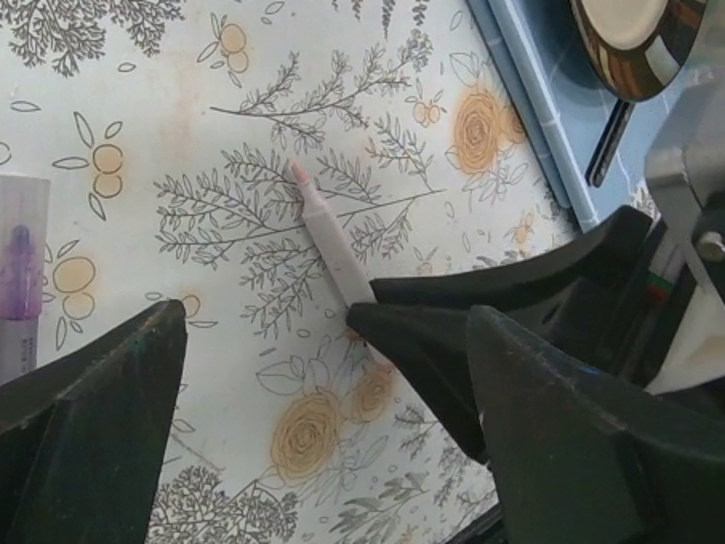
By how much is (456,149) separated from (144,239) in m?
0.169

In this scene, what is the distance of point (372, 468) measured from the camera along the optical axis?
0.310 metres

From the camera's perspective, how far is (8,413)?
81 millimetres

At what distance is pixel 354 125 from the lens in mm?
258

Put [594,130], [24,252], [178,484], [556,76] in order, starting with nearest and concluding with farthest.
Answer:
[24,252]
[178,484]
[556,76]
[594,130]

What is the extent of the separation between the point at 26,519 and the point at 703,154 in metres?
0.136

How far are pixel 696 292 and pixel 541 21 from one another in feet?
0.721

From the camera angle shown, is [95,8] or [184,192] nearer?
[95,8]

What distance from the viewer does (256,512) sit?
0.851ft

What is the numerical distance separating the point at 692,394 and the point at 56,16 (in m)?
0.208

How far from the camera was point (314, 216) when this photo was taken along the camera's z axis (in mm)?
251

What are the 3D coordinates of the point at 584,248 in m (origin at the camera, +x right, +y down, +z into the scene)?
(0.071, -0.008, 0.203)

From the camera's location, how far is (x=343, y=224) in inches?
10.39

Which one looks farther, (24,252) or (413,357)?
(413,357)

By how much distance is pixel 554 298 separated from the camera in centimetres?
20.9

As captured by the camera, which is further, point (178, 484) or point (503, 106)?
point (503, 106)

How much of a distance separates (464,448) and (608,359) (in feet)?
0.318

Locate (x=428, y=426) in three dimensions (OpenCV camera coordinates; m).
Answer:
(0.034, 0.081, 0.338)

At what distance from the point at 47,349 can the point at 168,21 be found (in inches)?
4.25

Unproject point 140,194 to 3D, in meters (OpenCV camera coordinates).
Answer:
(-0.071, -0.025, 0.196)

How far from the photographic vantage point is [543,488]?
0.100 metres

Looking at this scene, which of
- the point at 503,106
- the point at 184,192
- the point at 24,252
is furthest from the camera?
the point at 503,106

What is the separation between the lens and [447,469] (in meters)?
0.360
